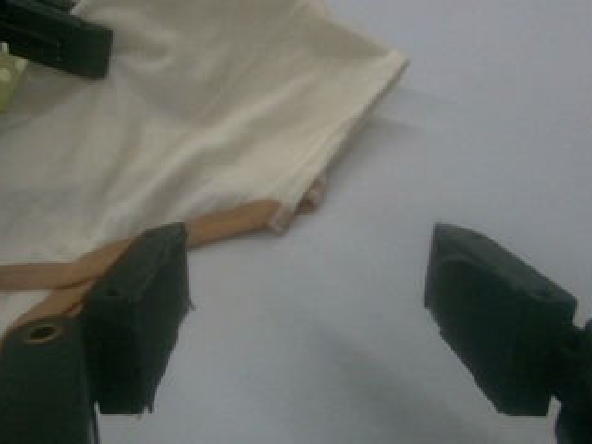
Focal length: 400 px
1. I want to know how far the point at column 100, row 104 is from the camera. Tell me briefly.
19.1 cm, roughly.
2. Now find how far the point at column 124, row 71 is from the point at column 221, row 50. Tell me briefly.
About 4.8 cm.
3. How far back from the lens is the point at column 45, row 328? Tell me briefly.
Somewhere near 6.4 cm.
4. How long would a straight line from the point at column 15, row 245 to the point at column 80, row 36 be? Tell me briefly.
approx 10.5 cm
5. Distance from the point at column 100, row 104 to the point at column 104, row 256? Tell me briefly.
7.5 cm or so.
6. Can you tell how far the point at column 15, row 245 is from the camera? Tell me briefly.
The depth is 18.9 cm.
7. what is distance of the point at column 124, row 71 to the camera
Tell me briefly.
Somewhere near 18.9 cm.
